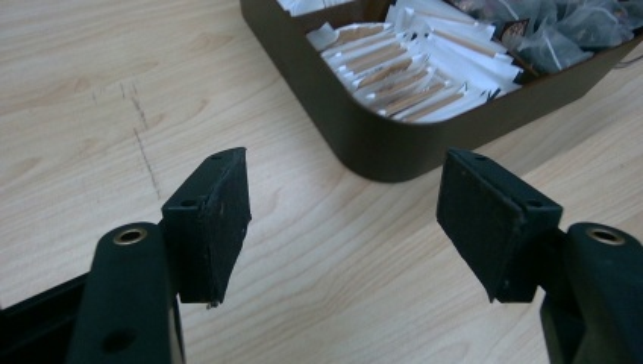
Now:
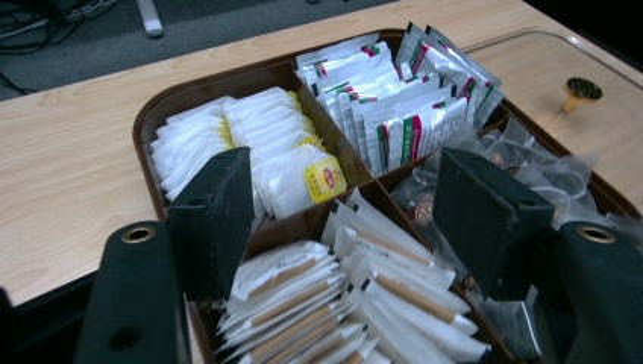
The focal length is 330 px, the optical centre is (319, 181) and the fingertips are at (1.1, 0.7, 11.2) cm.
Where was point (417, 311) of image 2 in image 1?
[467, 50]
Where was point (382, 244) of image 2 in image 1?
[437, 17]
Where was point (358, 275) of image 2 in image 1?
[420, 30]
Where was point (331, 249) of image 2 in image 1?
[393, 24]
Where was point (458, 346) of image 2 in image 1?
[497, 70]
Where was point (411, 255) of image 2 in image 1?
[460, 20]
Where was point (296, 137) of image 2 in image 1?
out of view
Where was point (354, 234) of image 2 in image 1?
[412, 11]
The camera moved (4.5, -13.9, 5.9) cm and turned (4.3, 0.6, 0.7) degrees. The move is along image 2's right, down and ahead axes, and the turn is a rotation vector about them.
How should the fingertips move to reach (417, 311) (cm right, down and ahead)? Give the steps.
In image 1: (467, 50)
Lens distortion: small
Without the rotation = (467, 50) rotated by (-4.3, -0.6, -0.7) degrees = (458, 77)
Shift in y = 77 - 311 = -234 px
Pixels from centre = 77 - 181 = -104 px
Depth = (focal length * move down - pixels from centre * move ahead) / shift = (330 * (-13.9) - (-104) * 5.9) / (-234) = (-4587 - (-613.6)) / (-234) = -3973.4 / (-234) = 17.0 cm
Right of the camera = (x - centre x) * depth / focal length = (417 - 319) * 17.0 / 330 = 5.0 cm
Down from the camera = (y - centre y) * depth / focal length = (311 - 181) * 17.0 / 330 = 6.7 cm
From the fingertips = (right, down, depth) - fingertips = (5.0, 6.7, 17.0) - (1.1, 0.7, 11.2) = (3.9, 6.0, 5.8) cm
Would closing now pinch that exact spot? no
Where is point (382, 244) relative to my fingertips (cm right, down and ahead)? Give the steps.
In image 1: (437, 17)
Lens distortion: small
Without the rotation = (437, 17) rotated by (-4.3, -0.6, -0.7) degrees = (427, 46)
Shift in y = 46 - 244 = -198 px
Pixels from centre = 46 - 181 = -135 px
Depth = (focal length * move down - pixels from centre * move ahead) / shift = (330 * (-13.9) - (-135) * 5.9) / (-198) = (-4587 - (-796.5)) / (-198) = -3790.5 / (-198) = 19.1 cm
Right of the camera = (x - centre x) * depth / focal length = (382 - 319) * 19.1 / 330 = 3.6 cm
Down from the camera = (y - centre y) * depth / focal length = (244 - 181) * 19.1 / 330 = 3.6 cm
From the fingertips = (right, down, depth) - fingertips = (3.6, 3.6, 19.1) - (1.1, 0.7, 11.2) = (2.5, 2.9, 7.9) cm
Would closing now pinch that exact spot? no
